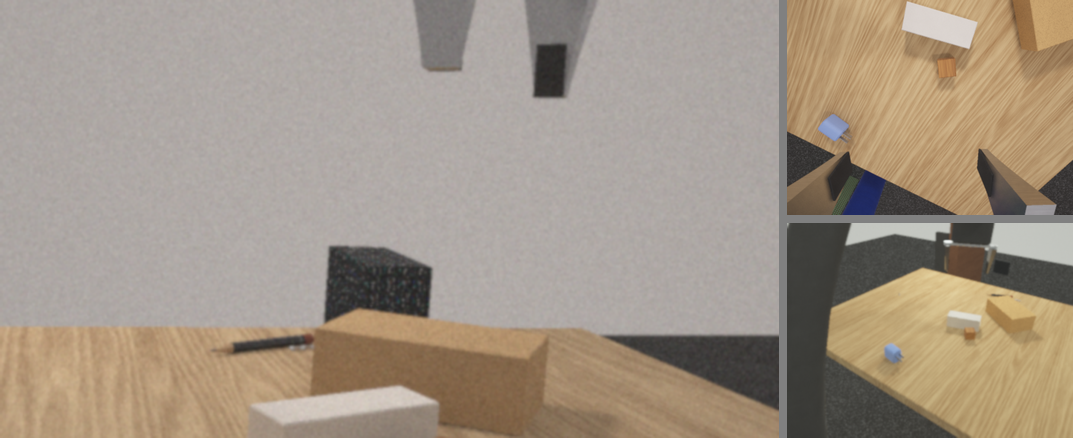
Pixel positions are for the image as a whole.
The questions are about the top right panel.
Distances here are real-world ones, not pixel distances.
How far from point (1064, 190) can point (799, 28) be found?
83.31 inches

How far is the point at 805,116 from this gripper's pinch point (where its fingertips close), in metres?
0.339

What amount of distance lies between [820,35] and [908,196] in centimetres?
167.1

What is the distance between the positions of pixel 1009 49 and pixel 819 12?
0.323m

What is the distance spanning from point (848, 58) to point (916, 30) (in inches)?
5.51

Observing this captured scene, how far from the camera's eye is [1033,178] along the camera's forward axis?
409 mm

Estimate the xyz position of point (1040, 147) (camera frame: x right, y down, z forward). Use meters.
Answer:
(0.230, 0.082, 0.379)

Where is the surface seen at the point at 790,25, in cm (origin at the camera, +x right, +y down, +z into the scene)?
(-23.6, -13.8, 30.7)

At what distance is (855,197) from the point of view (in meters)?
0.563

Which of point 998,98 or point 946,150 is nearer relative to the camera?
point 998,98

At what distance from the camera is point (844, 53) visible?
12.64 inches

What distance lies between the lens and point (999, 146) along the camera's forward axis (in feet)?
1.250

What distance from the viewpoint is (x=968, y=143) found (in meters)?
0.381

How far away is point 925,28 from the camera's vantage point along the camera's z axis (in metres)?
0.266

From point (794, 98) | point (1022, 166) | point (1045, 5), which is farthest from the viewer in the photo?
point (1022, 166)

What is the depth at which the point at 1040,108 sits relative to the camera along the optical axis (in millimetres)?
349

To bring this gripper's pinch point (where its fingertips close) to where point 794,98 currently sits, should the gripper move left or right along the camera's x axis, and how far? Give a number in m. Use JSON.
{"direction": "left", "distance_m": 0.255}

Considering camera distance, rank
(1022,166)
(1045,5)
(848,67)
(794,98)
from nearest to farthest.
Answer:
(1045,5)
(848,67)
(794,98)
(1022,166)

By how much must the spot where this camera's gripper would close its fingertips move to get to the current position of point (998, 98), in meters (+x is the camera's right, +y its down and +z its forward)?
(0.142, -0.054, 0.213)

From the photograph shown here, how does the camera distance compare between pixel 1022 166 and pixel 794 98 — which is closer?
pixel 794 98

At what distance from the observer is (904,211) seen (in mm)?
1760

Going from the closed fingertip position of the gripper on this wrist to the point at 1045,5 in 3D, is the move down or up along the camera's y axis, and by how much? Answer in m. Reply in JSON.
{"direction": "up", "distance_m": 0.172}

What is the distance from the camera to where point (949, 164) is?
1.316 feet

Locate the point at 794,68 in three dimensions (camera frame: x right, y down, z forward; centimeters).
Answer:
(-24.9, -7.1, 33.3)

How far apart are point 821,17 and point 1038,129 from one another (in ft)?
1.466

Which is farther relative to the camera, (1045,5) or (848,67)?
(848,67)

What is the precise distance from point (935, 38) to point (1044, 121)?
0.877ft
